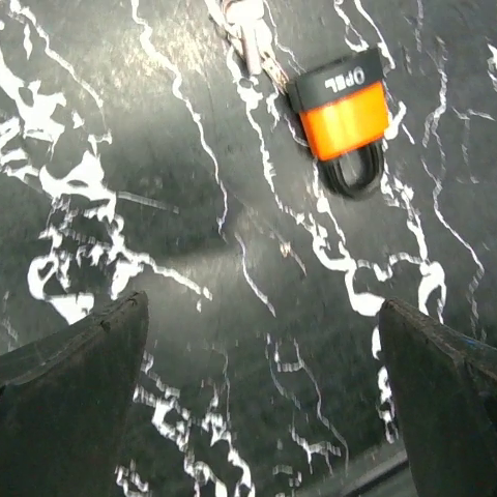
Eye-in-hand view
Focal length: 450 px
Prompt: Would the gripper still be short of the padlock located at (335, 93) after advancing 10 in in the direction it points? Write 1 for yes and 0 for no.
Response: 0

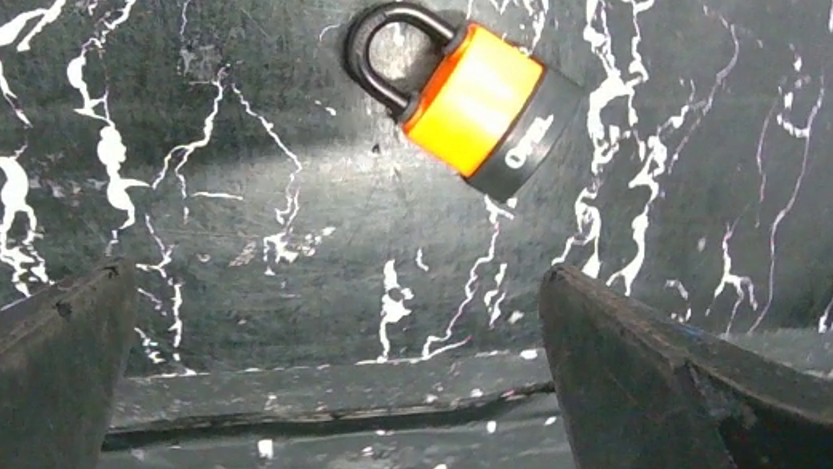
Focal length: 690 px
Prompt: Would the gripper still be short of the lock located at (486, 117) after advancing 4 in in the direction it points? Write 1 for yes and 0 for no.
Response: 0

